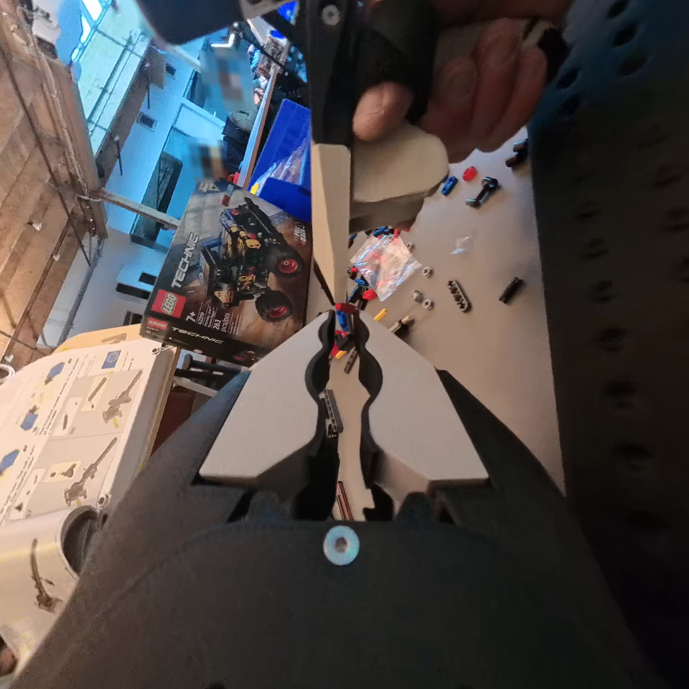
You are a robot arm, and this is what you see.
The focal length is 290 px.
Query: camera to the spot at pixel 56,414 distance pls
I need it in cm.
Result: 40.5
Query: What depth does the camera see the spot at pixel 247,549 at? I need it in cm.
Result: 4.9
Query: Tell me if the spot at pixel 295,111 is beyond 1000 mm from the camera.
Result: no
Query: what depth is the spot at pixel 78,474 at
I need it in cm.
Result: 34.1
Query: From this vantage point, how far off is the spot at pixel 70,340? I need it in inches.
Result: 19.3
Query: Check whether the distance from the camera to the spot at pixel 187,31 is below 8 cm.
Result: no
